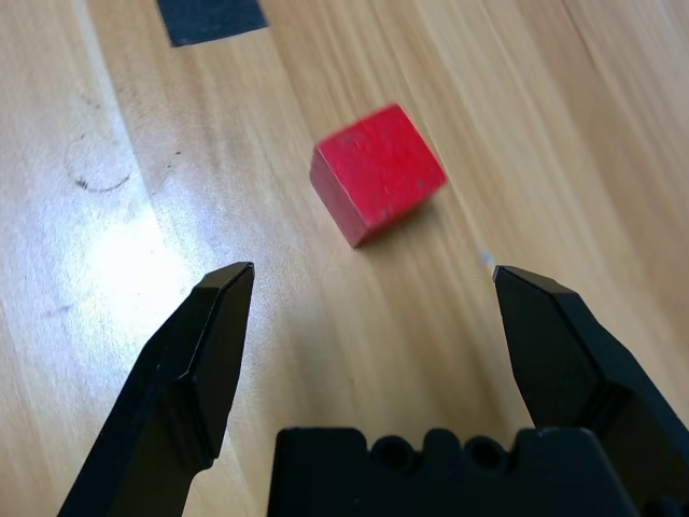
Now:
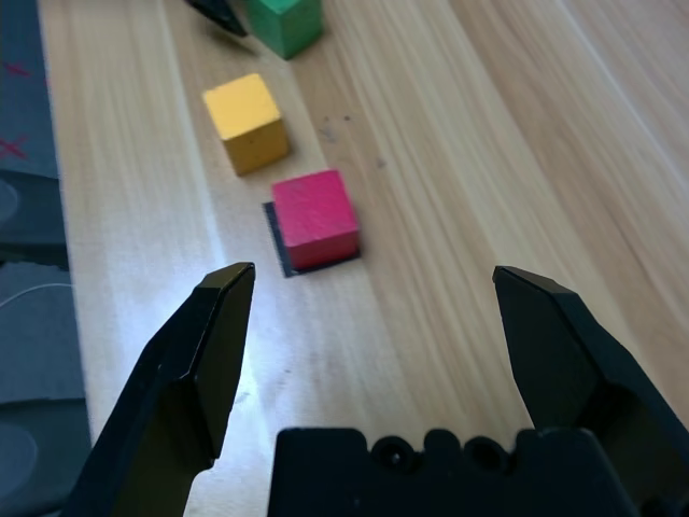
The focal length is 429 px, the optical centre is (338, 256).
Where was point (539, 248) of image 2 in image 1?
[471, 23]
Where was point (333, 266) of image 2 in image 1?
[227, 38]
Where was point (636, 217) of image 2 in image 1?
out of view
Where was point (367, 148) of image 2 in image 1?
out of view
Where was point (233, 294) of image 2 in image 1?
on the gripper
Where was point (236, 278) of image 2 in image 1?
on the gripper
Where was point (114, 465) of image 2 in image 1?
on the gripper
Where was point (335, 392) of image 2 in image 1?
[233, 176]
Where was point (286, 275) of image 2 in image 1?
[169, 47]
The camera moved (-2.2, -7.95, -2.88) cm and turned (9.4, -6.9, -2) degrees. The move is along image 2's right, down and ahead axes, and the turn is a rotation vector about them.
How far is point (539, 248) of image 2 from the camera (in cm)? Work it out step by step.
Match in image 1: (471, 23)
Lens distortion: small
With the camera's turn undone = (471, 23) rotated by (-9.4, 6.9, 2) degrees = (525, 105)
Disparity in y = 105 − 248 = -143 px
Pixels from centre = 105 − 256 = -151 px
Depth = (focal length × move down − pixels from centre × move ahead) / disparity = (429 × (-7.95) − (-151) × (-2.88)) / (-143) = (-3410.55 − 434.88) / (-143) = -3845.43 / (-143) = 26.9 cm
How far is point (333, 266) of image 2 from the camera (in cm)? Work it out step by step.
Match in image 1: (227, 38)
Lens distortion: small
With the camera's turn undone = (227, 38) rotated by (-9.4, 6.9, 2) degrees = (292, 122)
Disparity in y = 122 − 266 = -144 px
Pixels from centre = 122 − 256 = -134 px
Depth = (focal length × move down − pixels from centre × move ahead) / disparity = (429 × (-7.95) − (-134) × (-2.88)) / (-144) = (-3410.55 − 385.92) / (-144) = -3796.47 / (-144) = 26.4 cm
